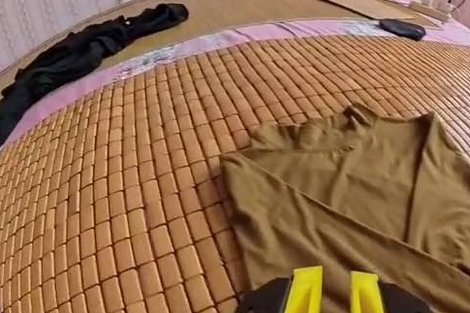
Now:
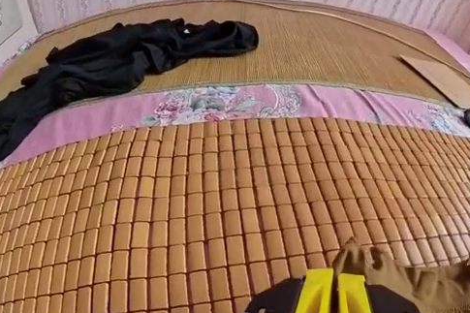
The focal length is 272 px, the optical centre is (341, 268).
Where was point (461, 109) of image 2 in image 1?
[377, 19]
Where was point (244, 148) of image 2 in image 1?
[187, 73]
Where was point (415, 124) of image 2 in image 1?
[329, 33]
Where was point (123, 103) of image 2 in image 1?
[89, 78]
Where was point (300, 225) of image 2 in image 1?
[234, 100]
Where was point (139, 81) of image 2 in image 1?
[98, 62]
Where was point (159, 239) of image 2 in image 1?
[129, 135]
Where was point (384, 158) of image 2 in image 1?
[301, 56]
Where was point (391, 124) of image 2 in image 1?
[306, 36]
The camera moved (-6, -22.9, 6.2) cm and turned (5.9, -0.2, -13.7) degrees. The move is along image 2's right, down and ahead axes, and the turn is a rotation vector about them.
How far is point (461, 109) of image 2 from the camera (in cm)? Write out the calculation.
Same point in image 1: (377, 19)
Lens distortion: too large to triangulate
Depth by eye: about 73.0 cm
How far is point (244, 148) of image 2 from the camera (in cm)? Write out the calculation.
Same point in image 1: (187, 73)
Lens distortion: too large to triangulate
Depth by eye: about 41.3 cm
